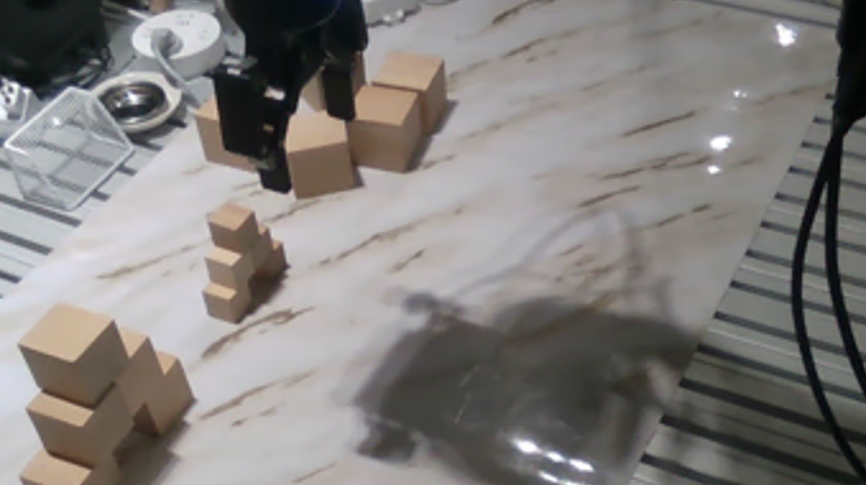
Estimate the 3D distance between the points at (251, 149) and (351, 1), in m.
0.14
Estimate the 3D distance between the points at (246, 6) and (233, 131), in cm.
8.0
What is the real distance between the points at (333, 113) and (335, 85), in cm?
2.6
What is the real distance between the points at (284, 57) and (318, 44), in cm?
3.5
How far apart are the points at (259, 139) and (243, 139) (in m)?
0.01
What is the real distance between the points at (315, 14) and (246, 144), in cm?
9.4
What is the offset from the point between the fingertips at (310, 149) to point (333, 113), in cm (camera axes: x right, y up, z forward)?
1.4, 3.2, 2.5
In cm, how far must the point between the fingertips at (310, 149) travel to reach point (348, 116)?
4.3
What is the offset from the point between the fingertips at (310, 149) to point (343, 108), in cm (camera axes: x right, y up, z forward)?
2.2, 3.3, 1.6
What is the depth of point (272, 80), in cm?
75.9
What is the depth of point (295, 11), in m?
0.72
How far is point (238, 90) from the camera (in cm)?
73.1
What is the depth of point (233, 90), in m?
0.73
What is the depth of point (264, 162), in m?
0.79
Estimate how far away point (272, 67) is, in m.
0.75
